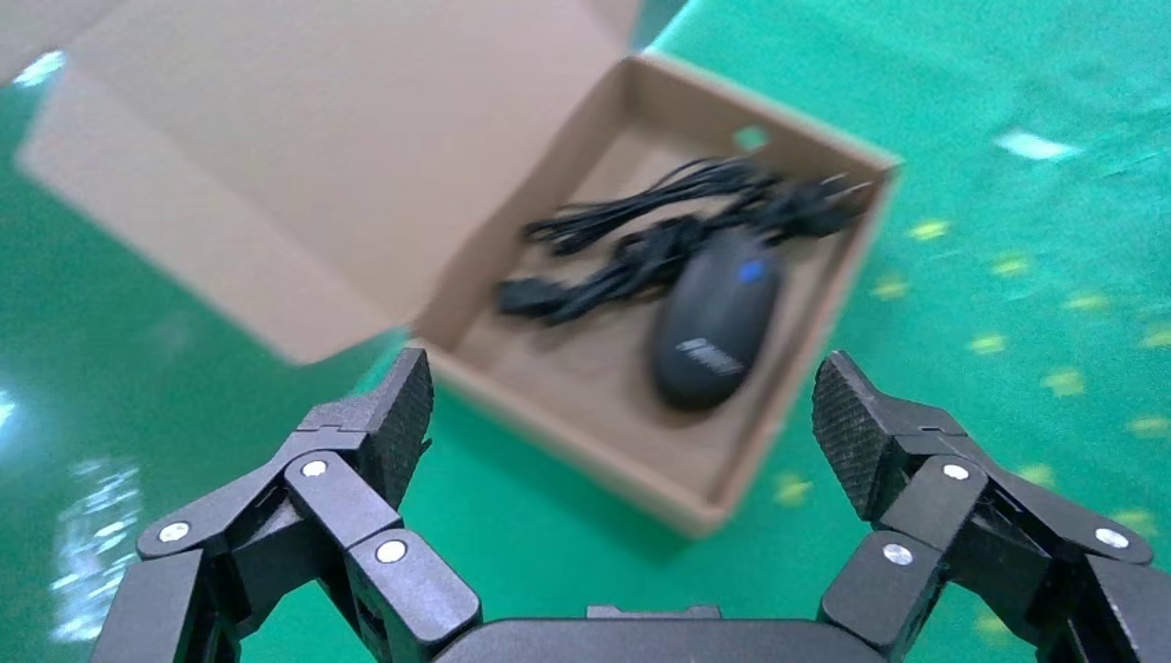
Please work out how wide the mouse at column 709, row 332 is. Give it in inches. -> 2.2 in.
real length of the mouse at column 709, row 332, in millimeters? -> 99 mm.
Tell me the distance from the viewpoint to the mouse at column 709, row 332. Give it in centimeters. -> 30.7 cm.
